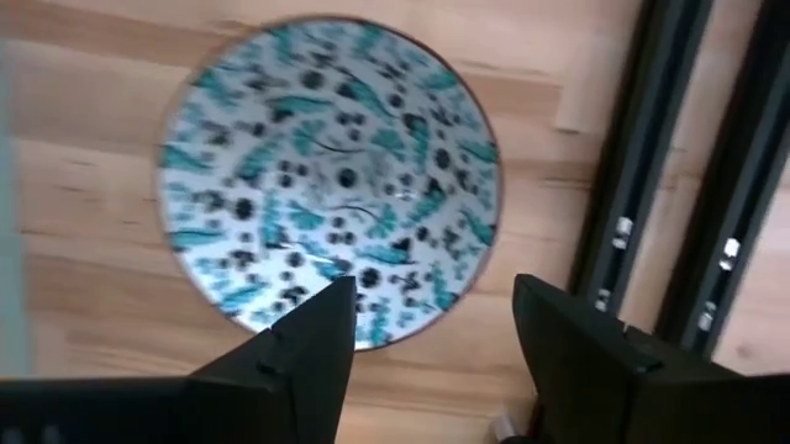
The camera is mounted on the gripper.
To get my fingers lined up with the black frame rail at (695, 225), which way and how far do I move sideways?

right by 14.2 cm

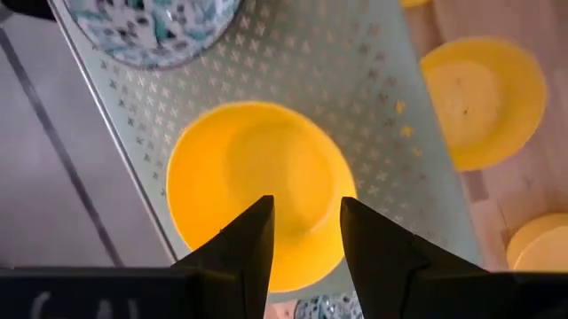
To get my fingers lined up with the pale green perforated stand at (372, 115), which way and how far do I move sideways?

right by 4.4 cm

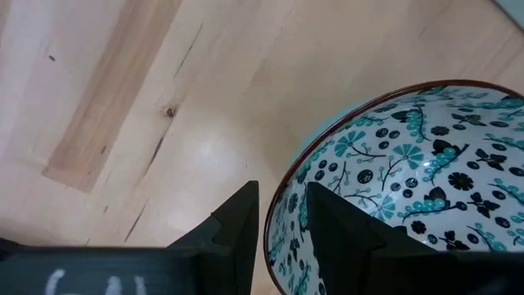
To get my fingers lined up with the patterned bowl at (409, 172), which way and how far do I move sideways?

right by 7.0 cm

